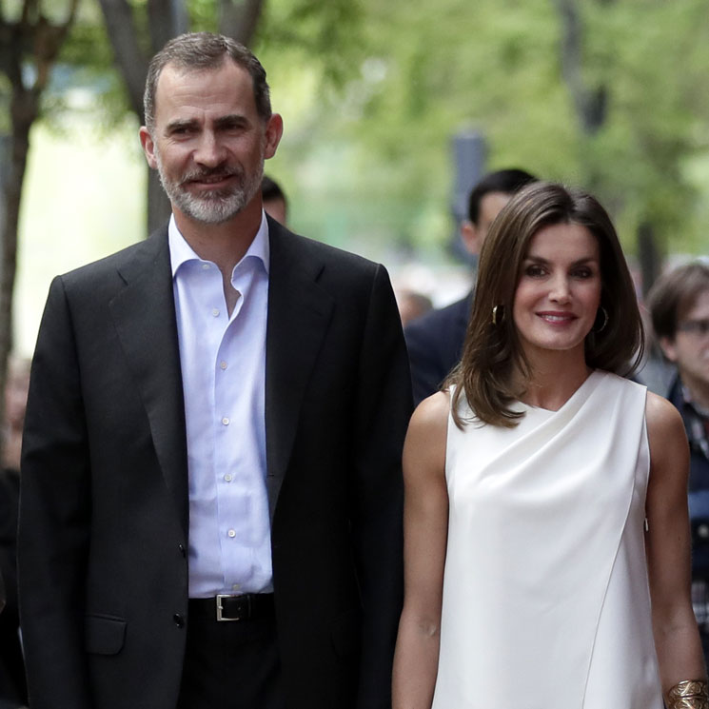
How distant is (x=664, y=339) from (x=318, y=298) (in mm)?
3694

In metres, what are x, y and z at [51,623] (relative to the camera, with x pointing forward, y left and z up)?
(8.05, 0.77, -0.69)

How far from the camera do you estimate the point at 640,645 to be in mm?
7664

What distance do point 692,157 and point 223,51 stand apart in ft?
96.4

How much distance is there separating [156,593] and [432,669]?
2.39 ft

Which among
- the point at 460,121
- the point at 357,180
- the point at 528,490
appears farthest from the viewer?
the point at 357,180

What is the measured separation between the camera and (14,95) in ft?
63.7

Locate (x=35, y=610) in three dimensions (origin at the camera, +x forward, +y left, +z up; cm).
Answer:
(807, 82, -66)

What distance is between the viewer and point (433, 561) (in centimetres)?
795

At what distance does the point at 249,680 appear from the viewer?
317 inches

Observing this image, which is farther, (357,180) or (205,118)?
(357,180)

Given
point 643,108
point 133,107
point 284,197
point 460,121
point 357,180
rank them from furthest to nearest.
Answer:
point 357,180
point 460,121
point 643,108
point 133,107
point 284,197

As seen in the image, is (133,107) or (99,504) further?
(133,107)

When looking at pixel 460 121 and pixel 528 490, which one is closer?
pixel 528 490

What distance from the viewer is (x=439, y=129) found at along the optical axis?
42344 mm

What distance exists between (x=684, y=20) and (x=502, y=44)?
2.22 metres

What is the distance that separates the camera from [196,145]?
8.09 metres

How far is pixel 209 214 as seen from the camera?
8.09m

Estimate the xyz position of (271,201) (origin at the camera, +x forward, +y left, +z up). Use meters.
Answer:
(13.07, 0.34, 0.64)

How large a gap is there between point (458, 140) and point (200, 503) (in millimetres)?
20075

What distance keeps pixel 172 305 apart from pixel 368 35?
24.2 m

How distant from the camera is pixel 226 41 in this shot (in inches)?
332

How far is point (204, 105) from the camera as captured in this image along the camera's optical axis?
812 cm
